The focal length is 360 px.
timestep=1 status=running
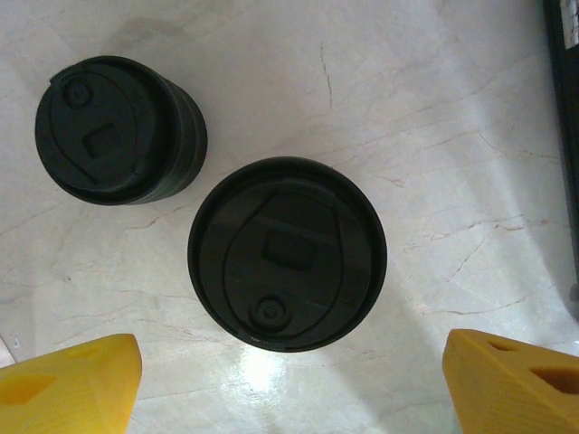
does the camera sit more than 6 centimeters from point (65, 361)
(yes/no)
yes

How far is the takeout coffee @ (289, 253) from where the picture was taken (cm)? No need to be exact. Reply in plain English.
Along the camera's viewing axis, the takeout coffee @ (289, 253) is 14 centimeters out.

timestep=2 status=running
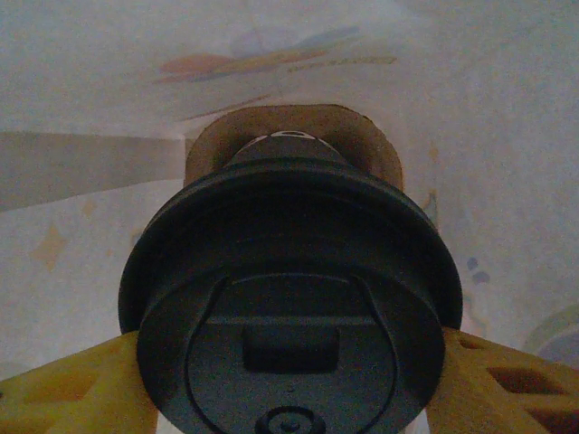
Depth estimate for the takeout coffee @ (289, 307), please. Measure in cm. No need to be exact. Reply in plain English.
The estimated depth of the takeout coffee @ (289, 307) from the camera is 7 centimeters.

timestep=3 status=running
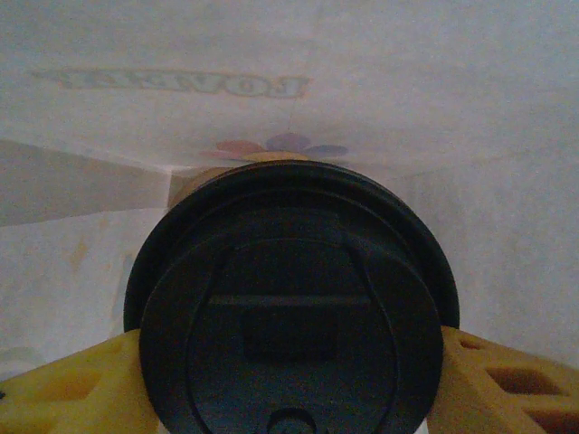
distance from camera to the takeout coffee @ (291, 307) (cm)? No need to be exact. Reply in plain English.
Measured from the camera, the takeout coffee @ (291, 307) is 7 centimeters away.

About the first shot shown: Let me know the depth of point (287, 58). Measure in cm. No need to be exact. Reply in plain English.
The range from the camera to point (287, 58) is 25 centimeters.

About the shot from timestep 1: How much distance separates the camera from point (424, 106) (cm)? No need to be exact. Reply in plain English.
The camera's distance to point (424, 106) comes out to 25 centimeters.

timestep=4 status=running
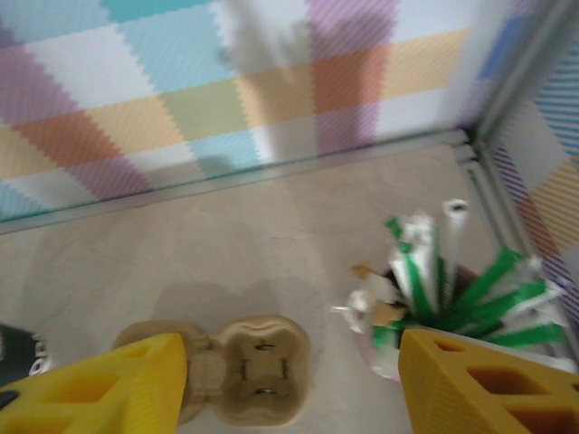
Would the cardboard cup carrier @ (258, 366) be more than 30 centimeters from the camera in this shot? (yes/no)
yes

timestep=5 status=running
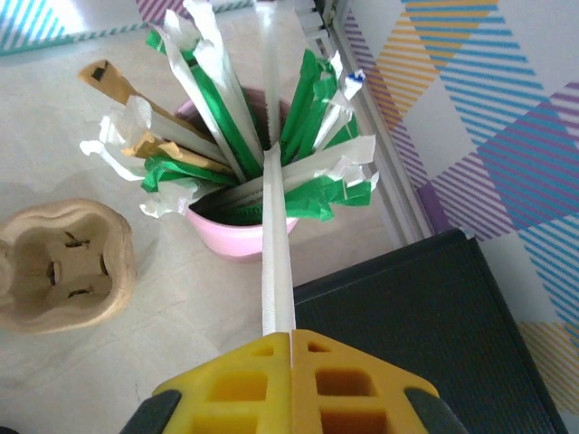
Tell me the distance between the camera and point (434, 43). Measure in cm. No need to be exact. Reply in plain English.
The estimated depth of point (434, 43) from the camera is 36 centimeters.

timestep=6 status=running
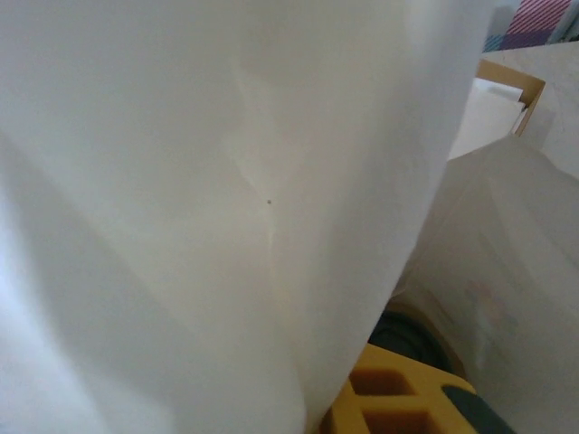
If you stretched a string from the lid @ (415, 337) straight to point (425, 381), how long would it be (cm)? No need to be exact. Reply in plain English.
The distance of the lid @ (415, 337) from point (425, 381) is about 18 centimeters.

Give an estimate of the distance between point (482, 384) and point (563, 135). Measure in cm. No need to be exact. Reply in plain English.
The Euclidean distance from point (482, 384) to point (563, 135) measures 38 centimeters.

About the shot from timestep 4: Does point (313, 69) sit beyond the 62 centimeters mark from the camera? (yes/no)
no

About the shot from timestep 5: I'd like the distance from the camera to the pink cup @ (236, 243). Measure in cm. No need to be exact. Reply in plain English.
Looking through the camera, the pink cup @ (236, 243) is about 26 centimeters away.

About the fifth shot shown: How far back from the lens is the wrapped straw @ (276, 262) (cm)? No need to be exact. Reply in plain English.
Looking through the camera, the wrapped straw @ (276, 262) is about 13 centimeters away.

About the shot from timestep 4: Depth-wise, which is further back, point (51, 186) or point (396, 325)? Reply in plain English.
Depth comparison of point (51, 186) and point (396, 325): the farther is point (51, 186).

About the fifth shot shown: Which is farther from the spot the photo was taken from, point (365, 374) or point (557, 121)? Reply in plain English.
Measured from the camera, the farther of point (365, 374) and point (557, 121) is point (557, 121).

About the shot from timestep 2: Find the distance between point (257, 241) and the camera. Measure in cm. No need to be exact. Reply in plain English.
Point (257, 241) sits 8 centimeters from the camera.

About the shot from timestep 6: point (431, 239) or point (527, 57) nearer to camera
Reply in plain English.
Looking at point (431, 239) and point (527, 57), what sits nearer the lens is point (431, 239).

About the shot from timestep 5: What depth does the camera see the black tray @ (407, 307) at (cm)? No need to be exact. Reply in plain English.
Measured from the camera, the black tray @ (407, 307) is 31 centimeters away.

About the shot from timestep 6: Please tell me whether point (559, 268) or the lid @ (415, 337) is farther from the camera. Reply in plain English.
Depth comparison of point (559, 268) and the lid @ (415, 337): the farther is the lid @ (415, 337).

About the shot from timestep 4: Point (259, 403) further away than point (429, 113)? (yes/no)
no

